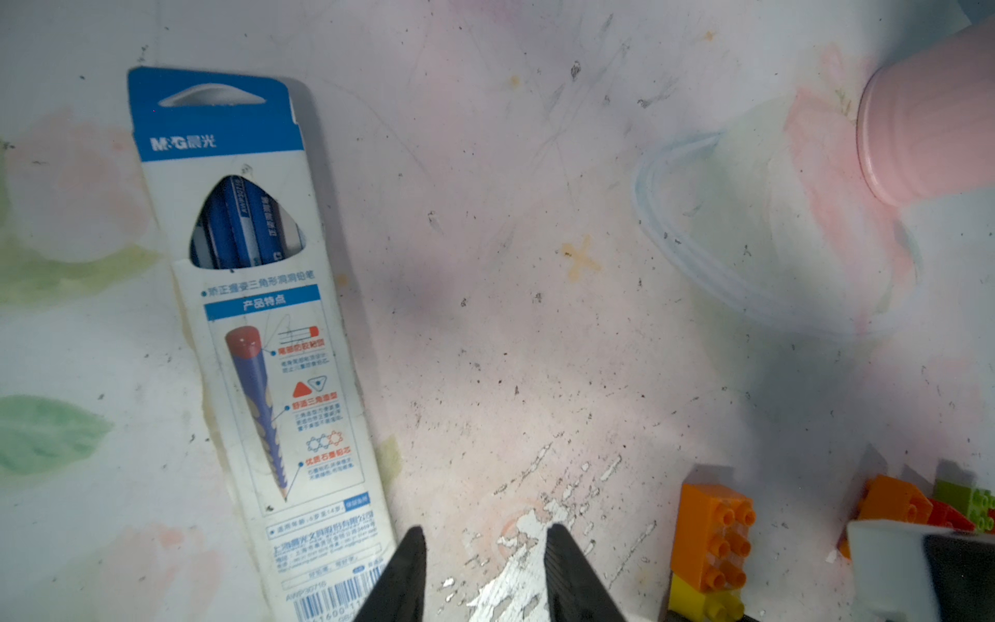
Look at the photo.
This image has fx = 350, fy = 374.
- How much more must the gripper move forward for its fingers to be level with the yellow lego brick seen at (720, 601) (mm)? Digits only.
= 45
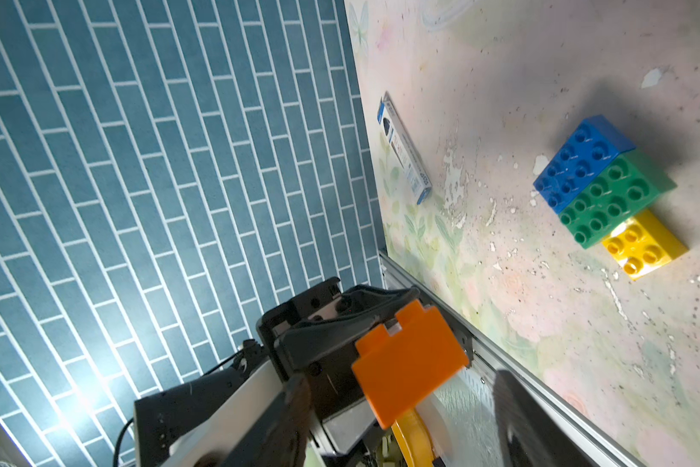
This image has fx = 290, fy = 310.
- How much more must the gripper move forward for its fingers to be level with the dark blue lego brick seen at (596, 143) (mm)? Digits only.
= 133
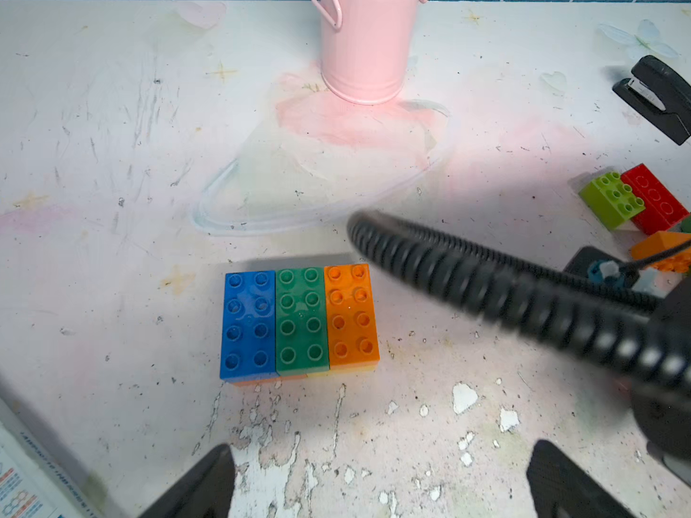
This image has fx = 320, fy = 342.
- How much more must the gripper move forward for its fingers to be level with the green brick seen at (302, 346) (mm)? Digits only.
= 94
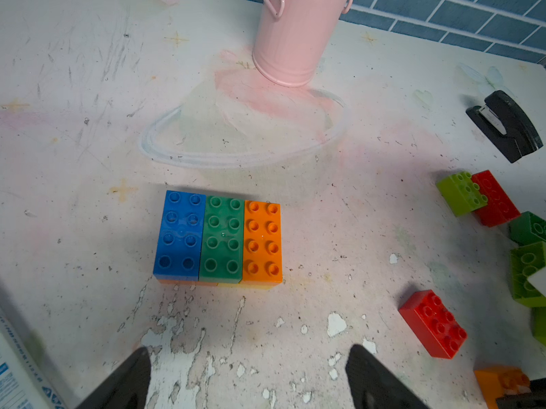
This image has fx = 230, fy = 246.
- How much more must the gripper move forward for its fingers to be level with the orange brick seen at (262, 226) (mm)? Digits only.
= 105
